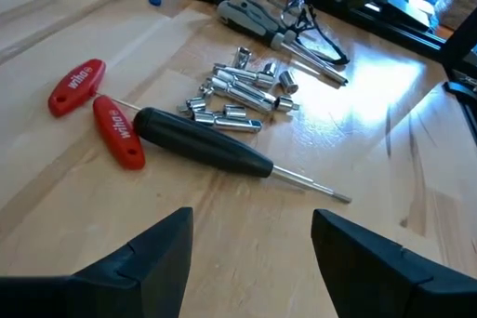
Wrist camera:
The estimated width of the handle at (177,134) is 2.9 centimeters.
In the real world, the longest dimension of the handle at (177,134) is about 12.0 centimeters.
